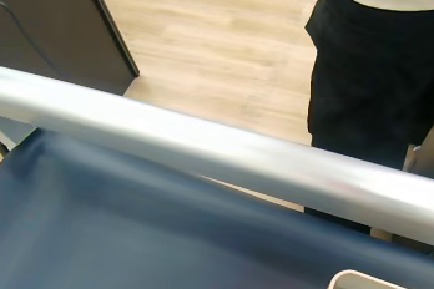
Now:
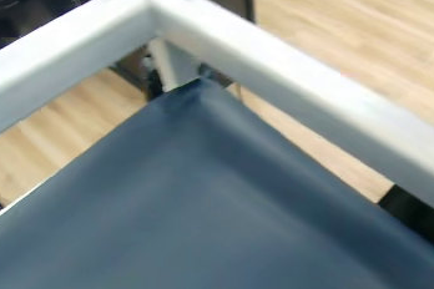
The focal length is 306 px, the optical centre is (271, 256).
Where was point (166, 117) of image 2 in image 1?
[15, 178]
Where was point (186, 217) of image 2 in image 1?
[67, 268]
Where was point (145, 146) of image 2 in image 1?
[6, 214]
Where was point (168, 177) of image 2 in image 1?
[39, 236]
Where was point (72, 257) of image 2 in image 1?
out of view
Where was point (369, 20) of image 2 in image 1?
out of view
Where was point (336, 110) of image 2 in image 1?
[141, 135]
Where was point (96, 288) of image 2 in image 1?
out of view
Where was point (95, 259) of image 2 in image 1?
out of view
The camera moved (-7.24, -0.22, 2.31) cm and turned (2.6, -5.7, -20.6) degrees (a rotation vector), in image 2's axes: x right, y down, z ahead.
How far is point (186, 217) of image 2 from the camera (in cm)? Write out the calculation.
Match in image 1: (67, 268)
Lens distortion: small
With the camera's turn undone = (67, 268) rotated by (-2.6, 5.7, 20.6) degrees = (114, 217)
Parallax in x = 114 - 186 = -72 px
Pixels from centre = 114 - 271 = -157 px
Depth = (focal length · move right - pixels from centre · move ahead) / parallax = (306 · (-7.24) - (-157) · 2.31) / (-72) = (-2215.44 - (-362.67)) / (-72) = -1852.77 / (-72) = 25.7 cm
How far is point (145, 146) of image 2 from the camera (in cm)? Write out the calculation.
Match in image 1: (6, 214)
Lens distortion: small
With the camera's turn undone = (6, 214) rotated by (-2.6, 5.7, 20.6) degrees = (83, 152)
Parallax in x = 83 - 145 = -62 px
Pixels from centre = 83 - 271 = -188 px
Depth = (focal length · move right - pixels from centre · move ahead) / parallax = (306 · (-7.24) - (-188) · 2.31) / (-62) = (-2215.44 - (-434.28)) / (-62) = -1781.16 / (-62) = 28.7 cm
